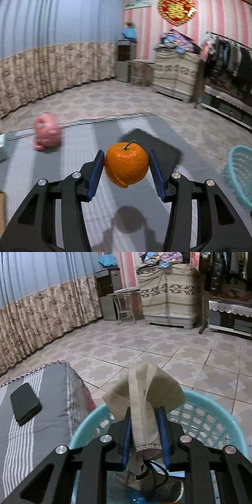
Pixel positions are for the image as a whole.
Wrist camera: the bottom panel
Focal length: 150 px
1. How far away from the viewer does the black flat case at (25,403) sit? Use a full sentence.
The camera is separated from the black flat case at (25,403) by 308 mm.
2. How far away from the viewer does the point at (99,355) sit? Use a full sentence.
The camera is separated from the point at (99,355) by 1582 mm.
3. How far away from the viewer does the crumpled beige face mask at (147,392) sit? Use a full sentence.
The camera is separated from the crumpled beige face mask at (147,392) by 110 mm.
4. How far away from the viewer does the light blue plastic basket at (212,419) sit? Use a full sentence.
The camera is separated from the light blue plastic basket at (212,419) by 211 mm.
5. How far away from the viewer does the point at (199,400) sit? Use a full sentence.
The camera is separated from the point at (199,400) by 223 mm.
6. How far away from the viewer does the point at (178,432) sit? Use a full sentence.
The camera is separated from the point at (178,432) by 84 mm.
